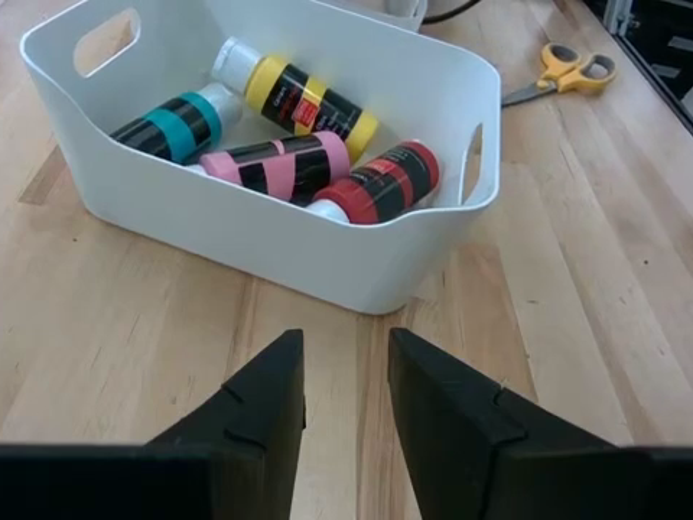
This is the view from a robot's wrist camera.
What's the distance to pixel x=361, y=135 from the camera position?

26.8 cm.

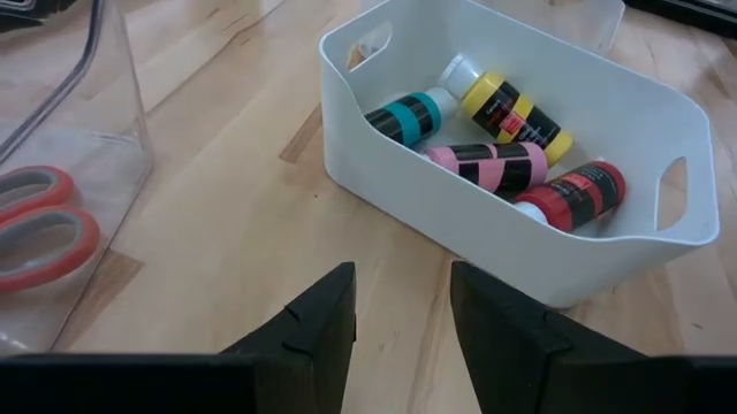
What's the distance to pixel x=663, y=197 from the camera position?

21.7 cm.

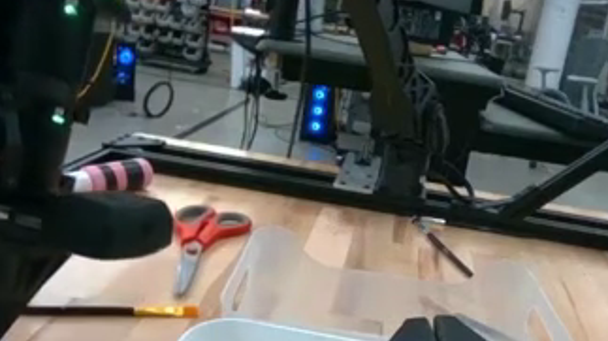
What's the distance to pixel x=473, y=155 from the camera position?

115.0 cm.

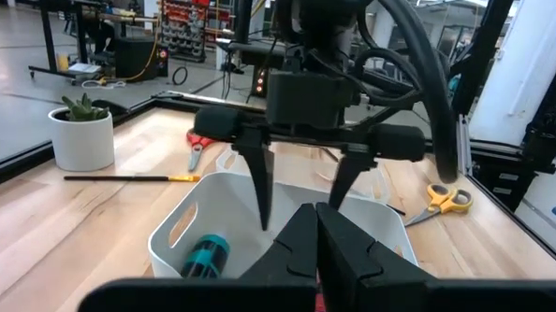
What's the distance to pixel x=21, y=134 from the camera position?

244.3 cm.

